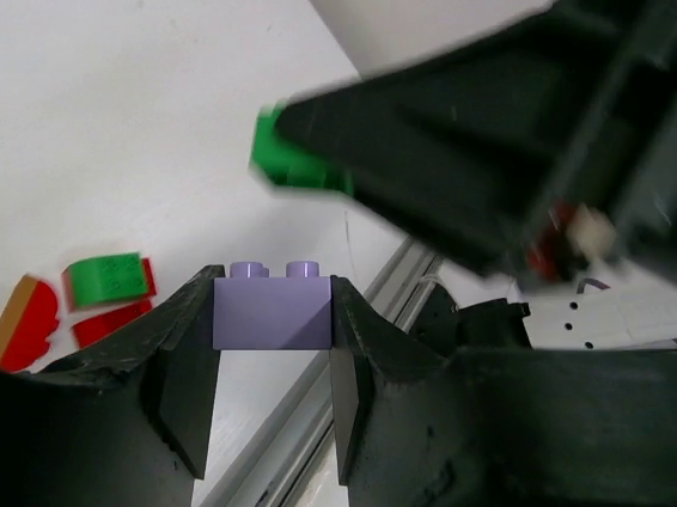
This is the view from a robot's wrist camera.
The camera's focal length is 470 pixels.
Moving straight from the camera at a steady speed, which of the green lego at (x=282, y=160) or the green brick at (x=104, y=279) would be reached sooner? The green lego.
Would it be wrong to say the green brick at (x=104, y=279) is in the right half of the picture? Yes.
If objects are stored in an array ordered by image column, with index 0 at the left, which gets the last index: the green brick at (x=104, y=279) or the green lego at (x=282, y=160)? The green lego.
